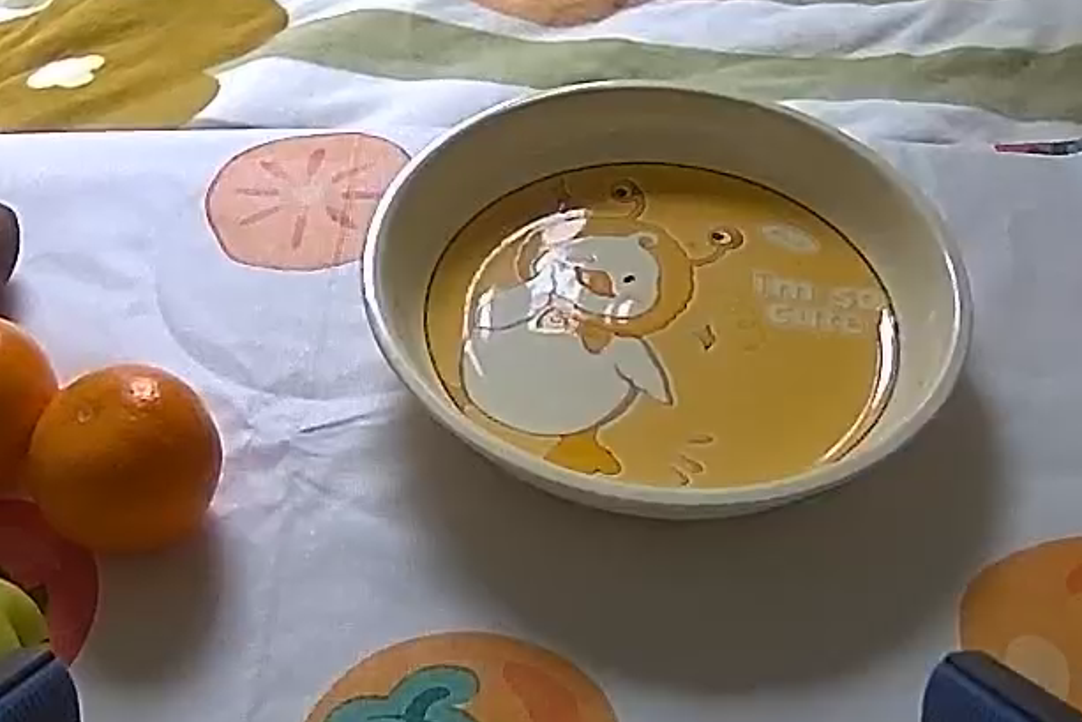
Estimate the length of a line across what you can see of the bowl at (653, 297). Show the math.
Actual span: about 19.6 cm
Edge pixels: (366, 242), (963, 361)
Span in the image = sqrt((963 - 366)^2 + (361 - 242)^2) = 609 px
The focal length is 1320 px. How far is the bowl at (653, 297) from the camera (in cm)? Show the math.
Depth = focal length * actual span / span in the image = 1320 * 19.6 / 609 = 42.5 cm
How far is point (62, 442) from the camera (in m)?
0.365
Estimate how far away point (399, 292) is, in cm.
43.2
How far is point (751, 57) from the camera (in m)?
0.875
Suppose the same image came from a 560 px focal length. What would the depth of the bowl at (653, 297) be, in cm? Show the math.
Depth = focal length * actual span / span in the image = 560 * 19.6 / 609 = 18.0 cm
